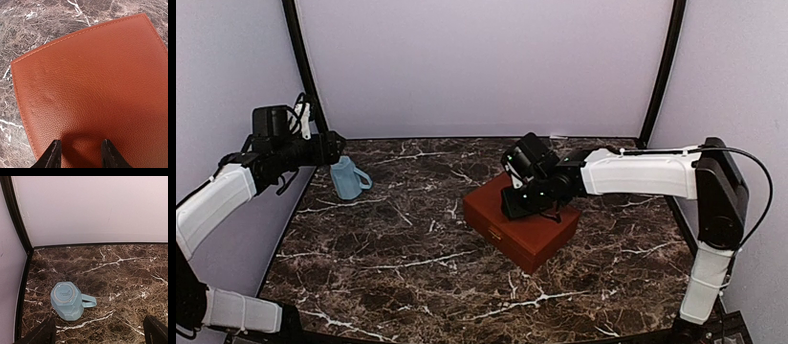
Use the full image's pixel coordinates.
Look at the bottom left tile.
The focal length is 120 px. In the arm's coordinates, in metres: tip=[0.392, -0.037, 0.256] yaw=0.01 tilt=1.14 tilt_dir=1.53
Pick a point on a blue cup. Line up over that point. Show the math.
Blue cup: at (68, 300)
Going straight down, the gripper lands at: (90, 340)
Error right in the picture: about -0.051 m
Error up in the picture: about 0.074 m
Picture right, in the arm's axes = (cos(yaw), sin(yaw)) = (cos(0.01), sin(0.01)) = (1.000, 0.010)
Picture up, in the arm's axes = (-sin(yaw), cos(yaw)) = (-0.010, 1.000)
Move = error right * picture right + error up * picture up = -0.051 * (1.000, 0.010) + 0.074 * (-0.010, 1.000) = (-0.052, 0.073) m
New position = tip + move = (0.392, -0.037) + (-0.052, 0.073) = (0.340, 0.036) m
Distance to move = sqrt((-0.052)^2 + 0.073^2) = 0.090 m
Lined up to begin with (within 0.02 m)? 0.090 >= 0.02, so no
